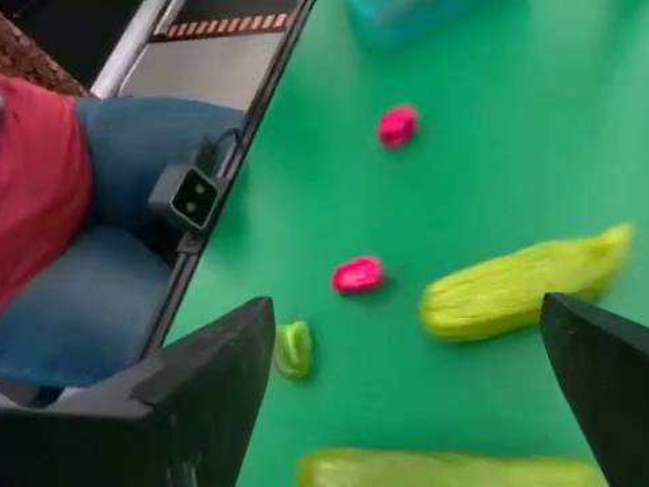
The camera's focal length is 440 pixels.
depth of pixel (16, 50)
Give it in cm.
=> 184.5 centimeters
I'm trying to tell which is farther from the camera, pixel (503, 387) or pixel (199, 169).
=> pixel (199, 169)
Looking from the camera, how much further away is pixel (168, 42) than pixel (265, 168) (cm)?
=> 204.5 centimeters
camera to pixel (169, 414) distance pls
Give it in cm.
=> 6.3 centimeters
So how far away from us is pixel (556, 310) in this picture (cm)?
=> 9.5 centimeters
How much distance lies between pixel (199, 169) and pixel (265, 168), point to point (cm)?
=> 6.3 centimeters
Kindly provide the distance between pixel (556, 310) and pixel (503, 387). Give it in cm.
=> 19.4 centimeters
